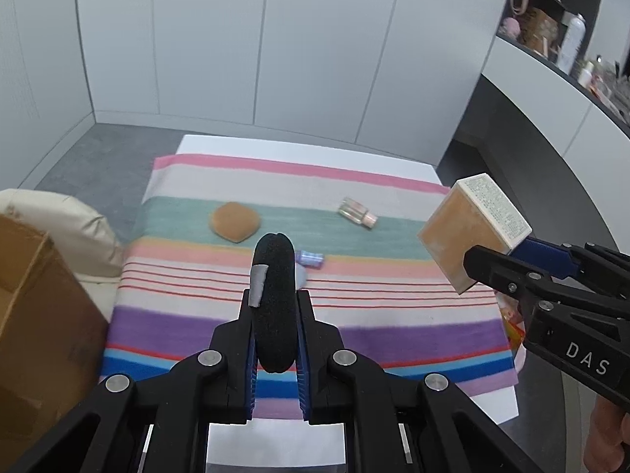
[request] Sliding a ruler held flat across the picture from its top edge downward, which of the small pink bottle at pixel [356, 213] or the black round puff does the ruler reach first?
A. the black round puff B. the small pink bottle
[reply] B
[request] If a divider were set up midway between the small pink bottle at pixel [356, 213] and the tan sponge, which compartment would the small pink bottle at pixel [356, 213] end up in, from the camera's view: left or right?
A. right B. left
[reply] A
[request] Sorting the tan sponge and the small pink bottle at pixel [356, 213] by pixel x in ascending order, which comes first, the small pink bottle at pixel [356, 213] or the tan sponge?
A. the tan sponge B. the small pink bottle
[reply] A
